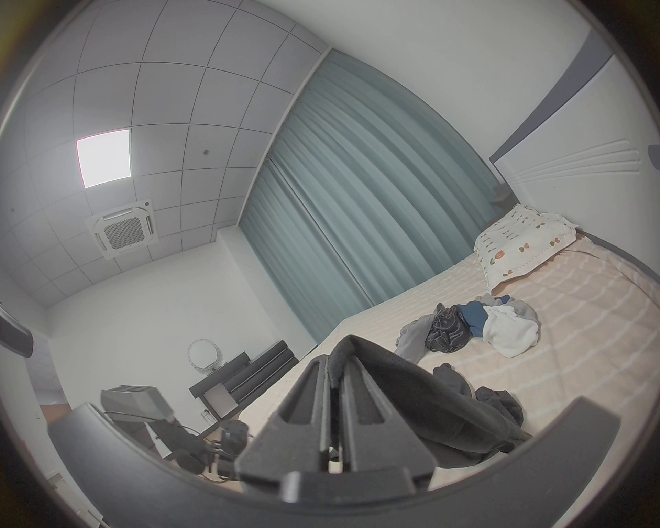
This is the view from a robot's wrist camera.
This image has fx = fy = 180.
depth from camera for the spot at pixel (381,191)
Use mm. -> I'd estimate 1586 mm.
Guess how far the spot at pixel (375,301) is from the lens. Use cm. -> 202.9 cm or so.
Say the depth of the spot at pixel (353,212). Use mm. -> Its depth is about 1831 mm.
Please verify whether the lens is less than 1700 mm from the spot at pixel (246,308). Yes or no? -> No
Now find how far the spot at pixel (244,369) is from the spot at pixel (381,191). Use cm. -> About 292.1 cm apart.
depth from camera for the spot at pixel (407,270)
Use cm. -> About 168.4 cm from the camera.
